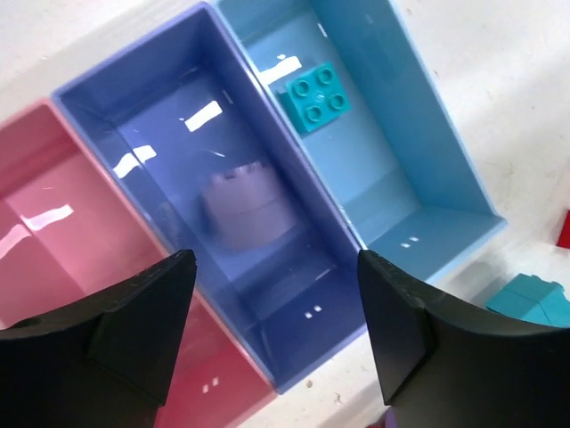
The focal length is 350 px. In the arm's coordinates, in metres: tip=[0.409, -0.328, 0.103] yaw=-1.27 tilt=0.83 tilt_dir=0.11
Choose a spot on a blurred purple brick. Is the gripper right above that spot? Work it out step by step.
Blurred purple brick: at (242, 207)
Spot straight below the gripper: (258, 239)
Gap right in the image ≈ -0.009 m
Gap up in the image ≈ 0.019 m
Image right, in the arm's axes = (cos(yaw), sin(yaw)) = (cos(-1.27), sin(-1.27)) = (0.296, -0.955)
Image up, in the arm's axes = (-sin(yaw), cos(yaw)) = (0.955, 0.296)
Move = gap right × image right + gap up × image up = -0.009 × (0.296, -0.955) + 0.019 × (0.955, 0.296) = (0.015, 0.014) m
New position = tip + move = (0.409, -0.328) + (0.015, 0.014) = (0.424, -0.314) m
Distance to move = √(0.015² + 0.014²) = 0.021 m
Lined up (within 0.02 m)? 0.021 ≥ 0.02, so no
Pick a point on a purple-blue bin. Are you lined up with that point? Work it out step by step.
Purple-blue bin: at (178, 134)
Spot straight below the gripper: (258, 239)
Gap right in the image ≈ -0.045 m
Gap up in the image ≈ 0.063 m
Image right, in the arm's axes = (cos(yaw), sin(yaw)) = (cos(-1.27), sin(-1.27)) = (0.296, -0.955)
Image up, in the arm's axes = (-sin(yaw), cos(yaw)) = (0.955, 0.296)
Move = gap right × image right + gap up × image up = -0.045 × (0.296, -0.955) + 0.063 × (0.955, 0.296) = (0.047, 0.062) m
New position = tip + move = (0.409, -0.328) + (0.047, 0.062) = (0.456, -0.266) m
Distance to move = √(0.047² + 0.062²) = 0.078 m
Lined up (within 0.02 m)? 0.078 ≥ 0.02, so no
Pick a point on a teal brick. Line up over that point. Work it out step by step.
Teal brick: at (317, 95)
Spot straight below the gripper: (258, 239)
Gap right in the image ≈ 0.036 m
Gap up in the image ≈ 0.084 m
Image right, in the arm's axes = (cos(yaw), sin(yaw)) = (cos(-1.27), sin(-1.27)) = (0.296, -0.955)
Image up, in the arm's axes = (-sin(yaw), cos(yaw)) = (0.955, 0.296)
Move = gap right × image right + gap up × image up = 0.036 × (0.296, -0.955) + 0.084 × (0.955, 0.296) = (0.091, -0.010) m
New position = tip + move = (0.409, -0.328) + (0.091, -0.010) = (0.500, -0.338) m
Distance to move = √(0.091² + (-0.010)²) = 0.092 m
Lined up already (within 0.02 m)? 0.092 ≥ 0.02, so no
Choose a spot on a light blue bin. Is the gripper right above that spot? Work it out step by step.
Light blue bin: at (427, 160)
Spot straight below the gripper: (258, 239)
Gap right in the image ≈ 0.101 m
Gap up in the image ≈ 0.046 m
Image right, in the arm's axes = (cos(yaw), sin(yaw)) = (cos(-1.27), sin(-1.27)) = (0.296, -0.955)
Image up, in the arm's axes = (-sin(yaw), cos(yaw)) = (0.955, 0.296)
Move = gap right × image right + gap up × image up = 0.101 × (0.296, -0.955) + 0.046 × (0.955, 0.296) = (0.074, -0.083) m
New position = tip + move = (0.409, -0.328) + (0.074, -0.083) = (0.483, -0.411) m
Distance to move = √(0.074² + (-0.083)²) = 0.111 m
Lined up (within 0.02 m)? 0.111 ≥ 0.02, so no
